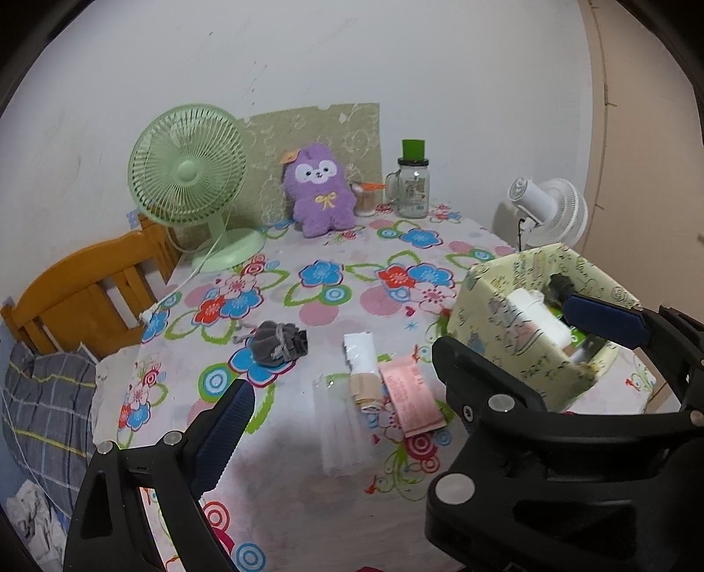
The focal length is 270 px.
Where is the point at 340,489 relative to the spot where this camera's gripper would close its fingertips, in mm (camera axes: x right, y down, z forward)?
(-12, 115, 56)

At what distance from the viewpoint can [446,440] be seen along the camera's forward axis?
21.3 cm

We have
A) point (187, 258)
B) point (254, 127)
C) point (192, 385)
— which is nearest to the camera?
point (192, 385)

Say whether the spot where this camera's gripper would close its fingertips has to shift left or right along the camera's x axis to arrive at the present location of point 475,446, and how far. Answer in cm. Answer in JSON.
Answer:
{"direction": "right", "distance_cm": 2.7}

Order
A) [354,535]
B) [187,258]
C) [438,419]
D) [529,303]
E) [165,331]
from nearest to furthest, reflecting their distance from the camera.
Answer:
[354,535]
[438,419]
[529,303]
[165,331]
[187,258]

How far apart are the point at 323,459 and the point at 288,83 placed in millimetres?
692

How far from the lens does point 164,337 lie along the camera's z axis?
33.8 cm

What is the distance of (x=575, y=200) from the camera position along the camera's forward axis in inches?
22.23

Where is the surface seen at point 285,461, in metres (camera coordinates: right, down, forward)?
(-0.062, 0.137, 0.207)

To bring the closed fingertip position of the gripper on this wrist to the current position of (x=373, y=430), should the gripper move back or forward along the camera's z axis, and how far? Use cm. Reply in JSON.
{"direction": "forward", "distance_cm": 9.8}

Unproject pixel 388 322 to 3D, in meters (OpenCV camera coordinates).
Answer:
(0.042, 0.019, 0.339)

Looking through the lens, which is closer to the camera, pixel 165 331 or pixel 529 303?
pixel 529 303

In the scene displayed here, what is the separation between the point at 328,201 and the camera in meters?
0.53

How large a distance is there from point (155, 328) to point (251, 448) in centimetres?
29.0

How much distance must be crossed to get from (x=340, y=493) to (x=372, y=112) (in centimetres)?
73.2

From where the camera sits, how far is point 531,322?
0.18 meters

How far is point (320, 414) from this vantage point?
246mm

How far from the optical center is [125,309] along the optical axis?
0.59 metres

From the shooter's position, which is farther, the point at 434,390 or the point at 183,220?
the point at 183,220

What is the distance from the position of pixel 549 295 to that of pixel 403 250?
0.27m

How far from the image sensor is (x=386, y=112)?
0.55 m

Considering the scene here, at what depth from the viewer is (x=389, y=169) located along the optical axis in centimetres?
65.0

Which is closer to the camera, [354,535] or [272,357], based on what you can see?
[354,535]

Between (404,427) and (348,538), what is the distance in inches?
4.37

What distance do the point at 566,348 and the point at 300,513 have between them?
0.32 meters

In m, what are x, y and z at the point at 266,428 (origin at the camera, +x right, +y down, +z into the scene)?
(-0.086, 0.117, 0.234)

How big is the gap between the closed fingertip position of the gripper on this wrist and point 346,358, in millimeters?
169
